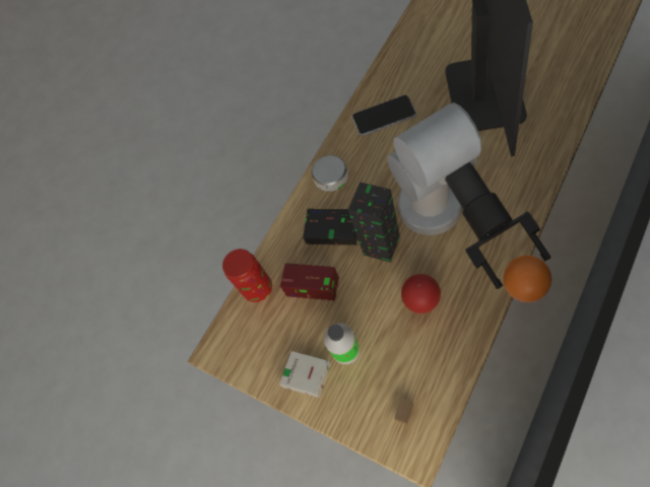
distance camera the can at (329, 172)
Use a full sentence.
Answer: The camera is separated from the can at (329, 172) by 4.7 ft.
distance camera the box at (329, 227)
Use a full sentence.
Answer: The camera is separated from the box at (329, 227) by 4.5 ft.
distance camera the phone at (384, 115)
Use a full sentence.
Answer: The camera is separated from the phone at (384, 115) by 4.9 ft.
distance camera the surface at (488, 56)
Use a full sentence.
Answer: The camera is separated from the surface at (488, 56) by 4.4 ft.
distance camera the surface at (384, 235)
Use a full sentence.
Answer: The camera is separated from the surface at (384, 235) by 4.0 ft.
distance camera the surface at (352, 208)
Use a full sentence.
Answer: The camera is separated from the surface at (352, 208) by 3.8 ft.
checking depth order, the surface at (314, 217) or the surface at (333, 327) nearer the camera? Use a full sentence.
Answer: Checking the surface at (314, 217) against the surface at (333, 327), the one with less depth is the surface at (333, 327).
